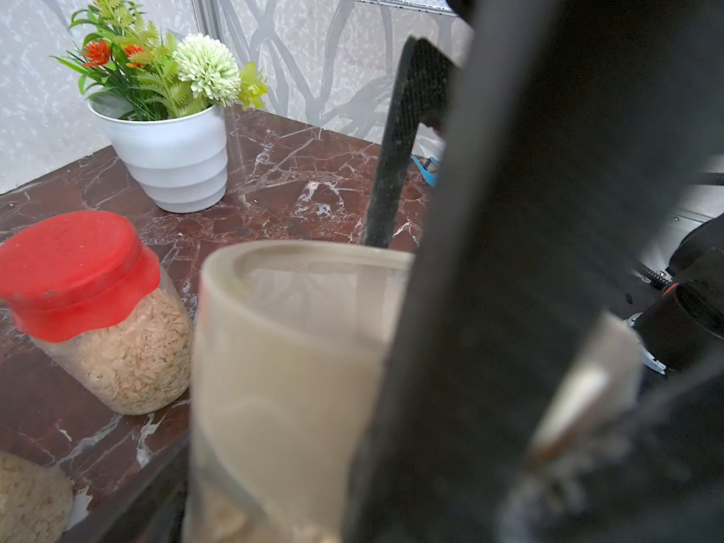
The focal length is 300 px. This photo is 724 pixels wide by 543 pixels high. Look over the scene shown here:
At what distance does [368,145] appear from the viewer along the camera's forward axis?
0.558 m

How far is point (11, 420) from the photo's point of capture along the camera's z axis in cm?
22.0

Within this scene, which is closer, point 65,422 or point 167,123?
point 65,422

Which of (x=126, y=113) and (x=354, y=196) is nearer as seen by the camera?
(x=126, y=113)

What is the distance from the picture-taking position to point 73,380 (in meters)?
0.242

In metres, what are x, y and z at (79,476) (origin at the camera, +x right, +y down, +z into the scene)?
(-0.191, 0.130, 0.203)

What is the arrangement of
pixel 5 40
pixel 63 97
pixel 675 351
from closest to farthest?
pixel 675 351 → pixel 5 40 → pixel 63 97

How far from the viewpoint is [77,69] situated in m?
0.302

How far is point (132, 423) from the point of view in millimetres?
226

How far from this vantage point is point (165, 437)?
223mm

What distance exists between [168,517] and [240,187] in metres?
0.424

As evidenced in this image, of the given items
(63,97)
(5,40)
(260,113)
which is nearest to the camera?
(5,40)

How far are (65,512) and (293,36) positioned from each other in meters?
0.669

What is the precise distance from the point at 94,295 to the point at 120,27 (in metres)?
0.272

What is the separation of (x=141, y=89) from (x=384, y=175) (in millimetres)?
337

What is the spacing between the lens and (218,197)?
0.402m

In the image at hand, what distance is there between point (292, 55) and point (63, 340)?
1.983ft

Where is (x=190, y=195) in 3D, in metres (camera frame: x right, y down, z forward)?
(-0.209, -0.087, 0.366)

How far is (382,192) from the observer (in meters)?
0.104

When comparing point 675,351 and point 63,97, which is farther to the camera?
point 63,97

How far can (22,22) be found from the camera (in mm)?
375

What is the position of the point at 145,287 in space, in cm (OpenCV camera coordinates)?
(-12.7, 0.8, 17.6)

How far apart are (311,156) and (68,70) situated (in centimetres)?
36.0
